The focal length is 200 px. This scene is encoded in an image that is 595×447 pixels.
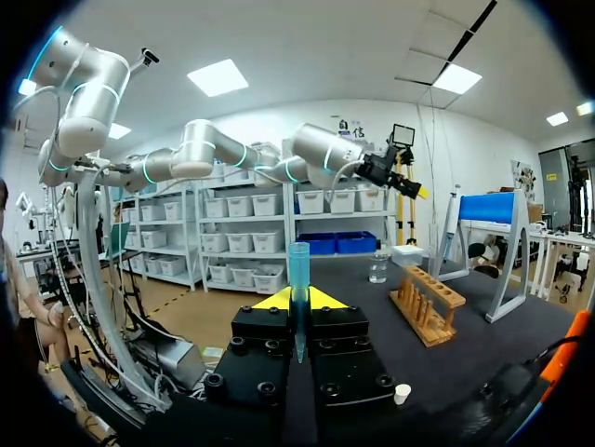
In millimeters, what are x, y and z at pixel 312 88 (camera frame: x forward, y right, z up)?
(2236, 154, 1746)

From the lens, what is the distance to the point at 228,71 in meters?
1.649

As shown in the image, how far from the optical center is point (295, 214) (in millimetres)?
2108

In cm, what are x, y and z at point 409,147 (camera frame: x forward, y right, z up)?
(178.0, 115.7, 74.8)

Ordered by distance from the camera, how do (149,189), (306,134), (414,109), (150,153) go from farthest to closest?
(149,189) > (414,109) > (150,153) > (306,134)

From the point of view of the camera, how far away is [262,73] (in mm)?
1857

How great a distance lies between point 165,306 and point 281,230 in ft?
5.612

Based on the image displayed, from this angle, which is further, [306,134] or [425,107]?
[425,107]

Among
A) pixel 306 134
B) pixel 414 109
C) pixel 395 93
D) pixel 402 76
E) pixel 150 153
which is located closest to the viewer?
pixel 306 134

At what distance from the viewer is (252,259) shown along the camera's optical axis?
251.1cm

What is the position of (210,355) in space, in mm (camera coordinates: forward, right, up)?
(1054, -661, -1000)

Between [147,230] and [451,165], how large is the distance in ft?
17.045

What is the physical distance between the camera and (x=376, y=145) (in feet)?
8.057

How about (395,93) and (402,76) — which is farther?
(395,93)

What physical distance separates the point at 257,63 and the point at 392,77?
1.667m

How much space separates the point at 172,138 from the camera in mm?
2826

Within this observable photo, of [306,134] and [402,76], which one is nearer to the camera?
[306,134]

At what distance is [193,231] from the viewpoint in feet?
8.760

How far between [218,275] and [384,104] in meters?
3.357

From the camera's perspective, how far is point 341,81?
81.11 inches

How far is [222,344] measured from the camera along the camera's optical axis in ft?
4.013

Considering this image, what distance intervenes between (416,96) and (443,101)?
1.796 feet

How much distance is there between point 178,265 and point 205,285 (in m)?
0.702
